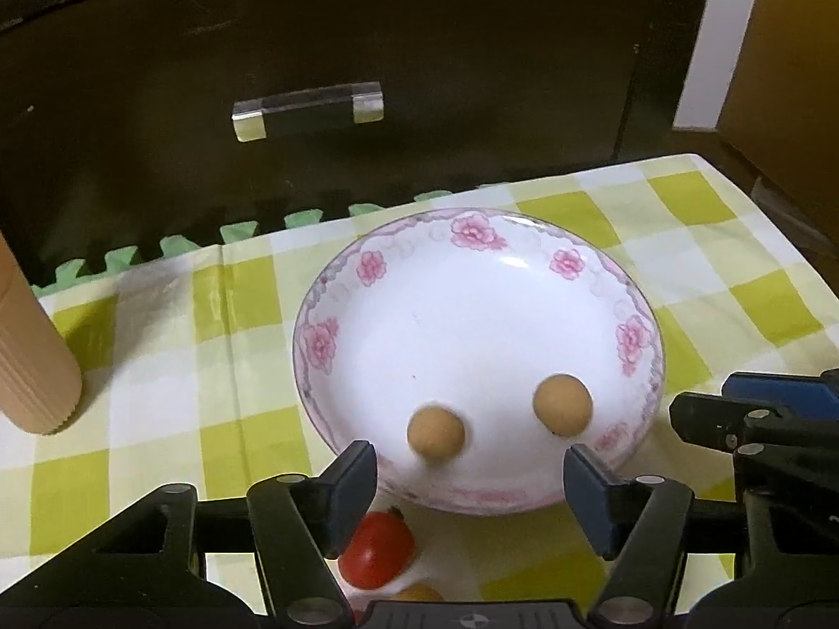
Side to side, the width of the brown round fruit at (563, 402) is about 0.03 m.
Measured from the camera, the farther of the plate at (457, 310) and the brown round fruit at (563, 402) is the plate.
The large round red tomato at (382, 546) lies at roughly 0.20 m from the camera.
